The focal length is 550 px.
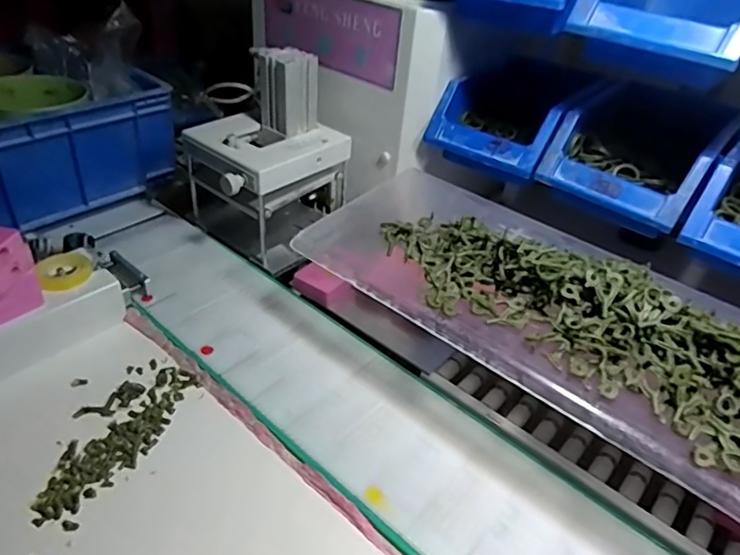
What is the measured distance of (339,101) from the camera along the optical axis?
0.591m

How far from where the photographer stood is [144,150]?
0.655 metres

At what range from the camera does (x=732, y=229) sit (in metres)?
0.429

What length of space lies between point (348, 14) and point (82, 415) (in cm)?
43.8

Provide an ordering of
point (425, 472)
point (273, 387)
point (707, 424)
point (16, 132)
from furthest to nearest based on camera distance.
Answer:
point (16, 132) > point (273, 387) > point (425, 472) > point (707, 424)

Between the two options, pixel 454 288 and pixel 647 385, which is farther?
pixel 454 288

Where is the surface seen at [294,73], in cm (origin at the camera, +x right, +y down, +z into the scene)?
(-7.5, -20.3, 54.6)

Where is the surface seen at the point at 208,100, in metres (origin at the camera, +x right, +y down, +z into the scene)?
(-0.183, -0.201, 0.621)

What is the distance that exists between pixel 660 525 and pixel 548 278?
0.607ft

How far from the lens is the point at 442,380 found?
0.477m

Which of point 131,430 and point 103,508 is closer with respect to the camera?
point 103,508

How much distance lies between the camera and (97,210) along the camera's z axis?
0.638m

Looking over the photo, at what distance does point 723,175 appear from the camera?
42.9cm

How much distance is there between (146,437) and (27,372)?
125 mm

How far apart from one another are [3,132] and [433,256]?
0.428 metres

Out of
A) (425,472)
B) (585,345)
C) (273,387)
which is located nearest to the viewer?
(585,345)

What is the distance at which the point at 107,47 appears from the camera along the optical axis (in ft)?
2.061

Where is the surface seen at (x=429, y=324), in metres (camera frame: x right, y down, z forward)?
(0.042, 0.033, 0.395)

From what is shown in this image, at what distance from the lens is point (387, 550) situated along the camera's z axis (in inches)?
14.16

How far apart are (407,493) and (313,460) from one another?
0.232 feet

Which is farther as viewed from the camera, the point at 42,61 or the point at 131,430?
the point at 42,61

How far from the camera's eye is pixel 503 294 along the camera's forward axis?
0.408 metres

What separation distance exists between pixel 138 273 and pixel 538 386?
0.368 meters
